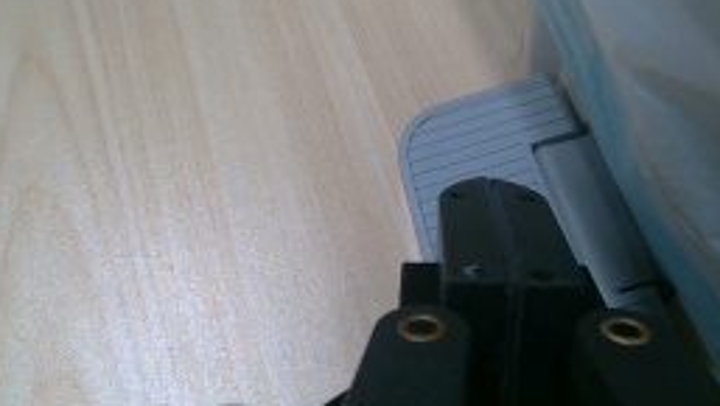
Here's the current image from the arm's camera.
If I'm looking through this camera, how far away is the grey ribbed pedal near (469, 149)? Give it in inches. 4.4 in
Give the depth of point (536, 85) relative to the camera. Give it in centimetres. 12.2 cm
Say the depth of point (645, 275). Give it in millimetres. 90 mm
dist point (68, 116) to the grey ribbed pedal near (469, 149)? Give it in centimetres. 9.7 cm
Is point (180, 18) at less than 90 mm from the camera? no
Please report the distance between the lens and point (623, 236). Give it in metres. 0.093 m
